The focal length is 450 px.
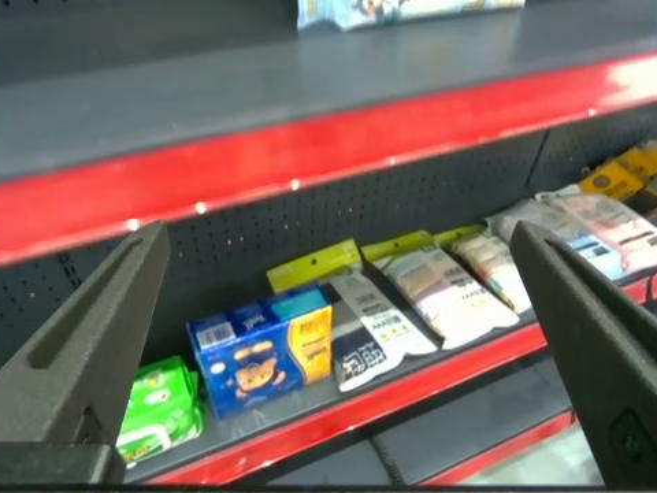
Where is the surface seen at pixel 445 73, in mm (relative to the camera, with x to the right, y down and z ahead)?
(86, -128, 336)

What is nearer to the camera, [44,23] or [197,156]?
[197,156]

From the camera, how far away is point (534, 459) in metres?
1.02

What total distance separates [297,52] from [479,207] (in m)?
0.60

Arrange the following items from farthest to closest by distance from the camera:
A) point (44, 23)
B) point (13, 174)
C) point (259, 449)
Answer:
point (259, 449) > point (44, 23) > point (13, 174)

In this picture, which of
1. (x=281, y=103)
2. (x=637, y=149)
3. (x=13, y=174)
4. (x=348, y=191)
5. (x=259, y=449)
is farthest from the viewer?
(x=637, y=149)

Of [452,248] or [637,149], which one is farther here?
[637,149]

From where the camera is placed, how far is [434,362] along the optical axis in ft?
2.04

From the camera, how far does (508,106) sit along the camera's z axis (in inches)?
13.51

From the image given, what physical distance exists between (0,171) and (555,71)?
38.1 centimetres

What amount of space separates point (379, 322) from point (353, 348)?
0.06 meters

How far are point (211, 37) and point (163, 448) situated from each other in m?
0.45

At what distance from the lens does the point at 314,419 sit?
1.879ft

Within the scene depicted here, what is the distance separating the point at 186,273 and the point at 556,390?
0.88 metres

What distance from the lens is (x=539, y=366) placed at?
108.4 centimetres

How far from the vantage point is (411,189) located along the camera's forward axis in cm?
77.5

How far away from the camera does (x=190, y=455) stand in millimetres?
527

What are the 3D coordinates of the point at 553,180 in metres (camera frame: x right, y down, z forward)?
(0.461, -0.136, 0.935)

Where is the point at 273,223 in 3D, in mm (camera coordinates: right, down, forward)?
(-85, -34, 684)

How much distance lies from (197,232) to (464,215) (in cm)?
50.6

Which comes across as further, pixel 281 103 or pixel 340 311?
pixel 340 311

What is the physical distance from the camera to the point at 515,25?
42.8 centimetres

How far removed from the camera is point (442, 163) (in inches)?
30.42
